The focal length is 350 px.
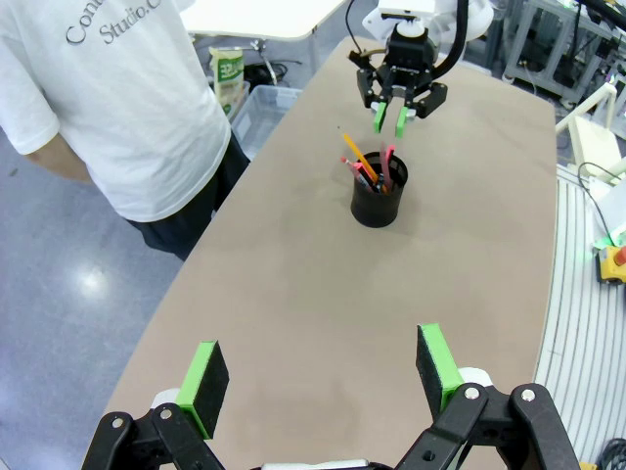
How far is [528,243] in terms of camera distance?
22.32 inches

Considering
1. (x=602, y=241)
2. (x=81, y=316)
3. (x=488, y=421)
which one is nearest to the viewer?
(x=488, y=421)

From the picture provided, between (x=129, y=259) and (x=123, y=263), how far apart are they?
0.039 meters

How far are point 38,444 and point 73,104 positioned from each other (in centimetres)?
177.0

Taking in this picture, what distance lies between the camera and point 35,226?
179.0 centimetres

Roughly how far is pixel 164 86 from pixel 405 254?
0.528 m

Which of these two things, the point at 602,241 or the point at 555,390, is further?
the point at 602,241

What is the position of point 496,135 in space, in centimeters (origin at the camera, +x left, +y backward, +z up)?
(-40.2, -68.8, 23.4)

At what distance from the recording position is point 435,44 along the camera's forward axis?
18.08 inches

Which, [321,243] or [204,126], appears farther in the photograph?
[204,126]

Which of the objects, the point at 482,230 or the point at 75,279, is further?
the point at 75,279

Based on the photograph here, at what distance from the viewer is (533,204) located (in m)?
0.605

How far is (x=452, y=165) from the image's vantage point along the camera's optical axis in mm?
650

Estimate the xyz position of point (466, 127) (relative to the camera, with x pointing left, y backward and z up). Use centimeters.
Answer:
(-33.2, -69.9, 24.8)

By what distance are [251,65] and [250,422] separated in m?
2.255

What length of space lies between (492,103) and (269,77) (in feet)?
5.515

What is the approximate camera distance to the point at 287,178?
0.646 metres

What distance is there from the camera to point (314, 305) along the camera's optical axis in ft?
1.755

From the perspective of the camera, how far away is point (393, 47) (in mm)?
444

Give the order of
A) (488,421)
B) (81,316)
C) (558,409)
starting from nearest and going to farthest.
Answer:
(488,421) → (558,409) → (81,316)

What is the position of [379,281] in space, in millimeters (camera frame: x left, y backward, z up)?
(-102, -549, -63)

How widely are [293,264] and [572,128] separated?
118.0 centimetres

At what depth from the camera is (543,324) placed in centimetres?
49.7
